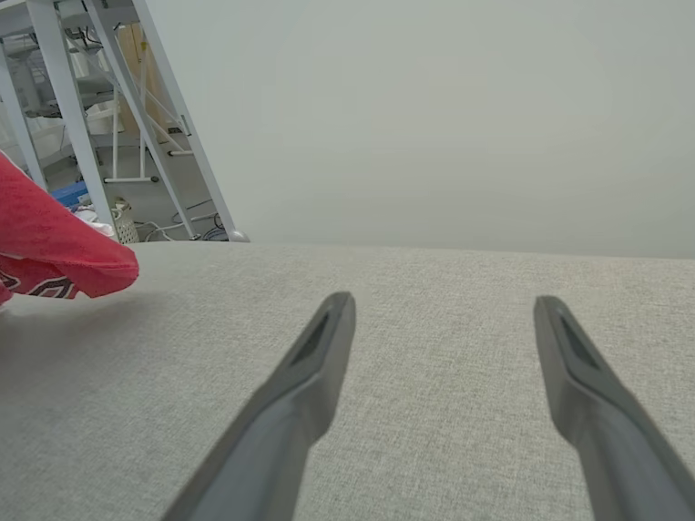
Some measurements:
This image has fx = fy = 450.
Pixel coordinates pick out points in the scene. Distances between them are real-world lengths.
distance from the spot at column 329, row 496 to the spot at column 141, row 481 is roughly 104 millimetres
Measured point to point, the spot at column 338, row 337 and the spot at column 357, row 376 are 180 millimetres apart.
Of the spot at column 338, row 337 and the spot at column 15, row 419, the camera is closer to the spot at column 338, row 337.
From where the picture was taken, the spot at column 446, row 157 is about 589 millimetres away.
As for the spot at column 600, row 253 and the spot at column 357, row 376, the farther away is the spot at column 600, row 253.
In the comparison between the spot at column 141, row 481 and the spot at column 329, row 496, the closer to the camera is the spot at column 329, row 496.
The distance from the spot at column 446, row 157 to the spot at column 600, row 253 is 242 millimetres.
